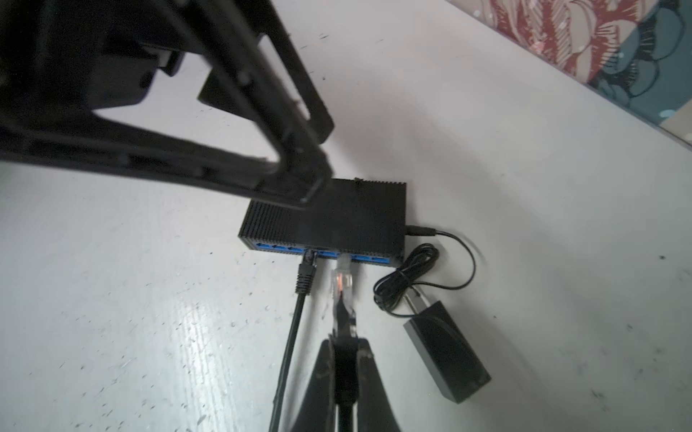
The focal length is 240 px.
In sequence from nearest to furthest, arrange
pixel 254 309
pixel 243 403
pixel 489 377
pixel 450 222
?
pixel 489 377, pixel 243 403, pixel 254 309, pixel 450 222

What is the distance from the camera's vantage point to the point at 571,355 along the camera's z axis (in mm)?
172

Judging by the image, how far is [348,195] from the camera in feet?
0.710

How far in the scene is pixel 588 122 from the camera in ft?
0.875

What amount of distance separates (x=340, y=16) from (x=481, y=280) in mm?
440

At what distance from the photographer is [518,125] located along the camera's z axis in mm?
273

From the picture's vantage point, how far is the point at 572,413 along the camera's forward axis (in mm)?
158

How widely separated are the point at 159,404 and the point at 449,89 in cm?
40.9

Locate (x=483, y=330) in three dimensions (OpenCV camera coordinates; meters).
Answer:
(0.104, 0.084, 0.183)

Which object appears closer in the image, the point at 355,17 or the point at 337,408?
the point at 337,408

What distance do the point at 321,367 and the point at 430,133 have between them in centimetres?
26.1

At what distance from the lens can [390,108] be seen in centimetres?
30.1

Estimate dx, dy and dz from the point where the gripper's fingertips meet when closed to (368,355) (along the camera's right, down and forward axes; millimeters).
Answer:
(9, -5, -12)

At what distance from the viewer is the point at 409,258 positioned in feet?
0.646

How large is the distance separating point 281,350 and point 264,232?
0.088 m

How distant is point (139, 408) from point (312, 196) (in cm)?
22.5

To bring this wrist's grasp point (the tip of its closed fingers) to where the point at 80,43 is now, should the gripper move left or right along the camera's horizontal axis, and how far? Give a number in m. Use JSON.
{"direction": "left", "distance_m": 0.054}

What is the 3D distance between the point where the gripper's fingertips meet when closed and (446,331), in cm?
9.1

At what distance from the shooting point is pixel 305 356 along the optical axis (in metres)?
0.185

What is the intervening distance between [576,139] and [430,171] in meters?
0.161

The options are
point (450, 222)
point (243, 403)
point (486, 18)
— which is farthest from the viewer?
point (486, 18)

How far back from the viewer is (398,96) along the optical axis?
0.310 meters

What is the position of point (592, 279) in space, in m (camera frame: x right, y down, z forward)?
(0.198, 0.051, 0.194)

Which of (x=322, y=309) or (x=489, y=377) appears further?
(x=322, y=309)

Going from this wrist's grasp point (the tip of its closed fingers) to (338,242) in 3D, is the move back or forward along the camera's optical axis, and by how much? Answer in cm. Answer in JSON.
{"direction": "forward", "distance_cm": 10.3}

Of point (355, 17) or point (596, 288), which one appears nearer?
point (596, 288)

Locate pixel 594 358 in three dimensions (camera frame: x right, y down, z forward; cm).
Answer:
(17.5, 9.7, 17.0)
